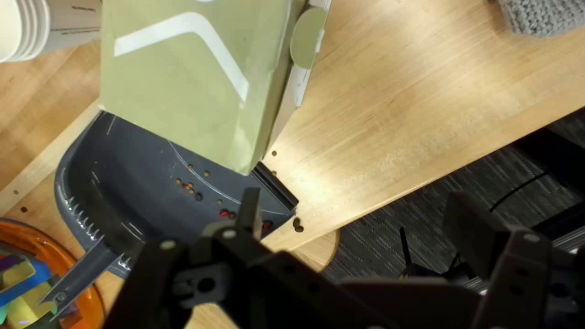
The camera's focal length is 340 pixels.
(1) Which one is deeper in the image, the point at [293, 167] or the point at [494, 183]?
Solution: the point at [494, 183]
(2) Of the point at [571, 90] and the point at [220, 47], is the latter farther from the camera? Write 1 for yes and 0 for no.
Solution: 0
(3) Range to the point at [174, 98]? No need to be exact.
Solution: 20 cm
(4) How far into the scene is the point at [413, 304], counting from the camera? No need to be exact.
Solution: 9 cm
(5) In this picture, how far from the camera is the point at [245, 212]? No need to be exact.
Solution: 13 cm
